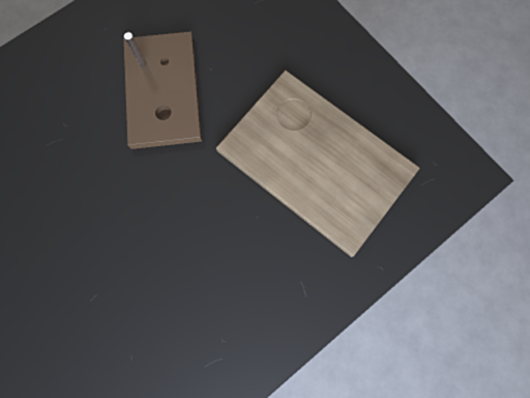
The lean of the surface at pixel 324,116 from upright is 90°.
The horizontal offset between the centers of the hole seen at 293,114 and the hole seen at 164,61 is 187 mm.
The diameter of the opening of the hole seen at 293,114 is 45 mm.
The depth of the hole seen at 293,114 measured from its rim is 3 mm.
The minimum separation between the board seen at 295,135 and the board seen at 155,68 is 25 mm.
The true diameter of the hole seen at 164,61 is 12 mm.
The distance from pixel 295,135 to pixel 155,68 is 206 mm.
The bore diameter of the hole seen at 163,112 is 21 mm.
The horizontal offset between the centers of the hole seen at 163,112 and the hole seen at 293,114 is 169 mm.
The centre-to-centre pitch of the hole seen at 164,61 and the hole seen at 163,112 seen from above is 74 mm.
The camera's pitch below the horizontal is 77°.
